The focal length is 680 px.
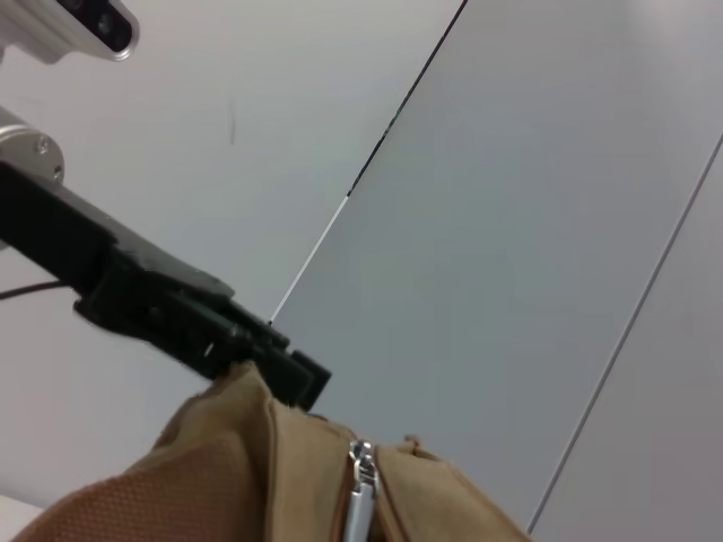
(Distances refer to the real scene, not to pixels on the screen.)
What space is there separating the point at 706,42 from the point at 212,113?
0.485 m

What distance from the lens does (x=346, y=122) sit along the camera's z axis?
824 millimetres

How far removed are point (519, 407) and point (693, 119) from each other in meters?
0.295

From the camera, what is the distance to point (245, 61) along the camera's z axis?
0.732m

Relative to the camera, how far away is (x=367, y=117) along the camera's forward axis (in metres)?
0.842

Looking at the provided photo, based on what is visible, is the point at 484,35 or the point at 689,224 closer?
the point at 689,224

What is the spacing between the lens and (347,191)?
0.841 m

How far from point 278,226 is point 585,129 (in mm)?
349

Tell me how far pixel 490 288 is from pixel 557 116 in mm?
201

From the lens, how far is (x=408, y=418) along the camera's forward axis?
61.8 centimetres

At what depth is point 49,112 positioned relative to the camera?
632mm

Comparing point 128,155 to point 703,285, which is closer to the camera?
point 703,285

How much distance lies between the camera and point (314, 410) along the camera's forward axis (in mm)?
695

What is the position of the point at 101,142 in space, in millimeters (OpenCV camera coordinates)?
(-257, -125, 663)

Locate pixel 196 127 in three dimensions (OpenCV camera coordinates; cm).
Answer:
(-17.9, -15.1, 71.3)

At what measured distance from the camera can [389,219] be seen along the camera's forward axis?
2.543 feet

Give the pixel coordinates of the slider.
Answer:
(362, 497)

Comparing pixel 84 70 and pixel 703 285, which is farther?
pixel 84 70
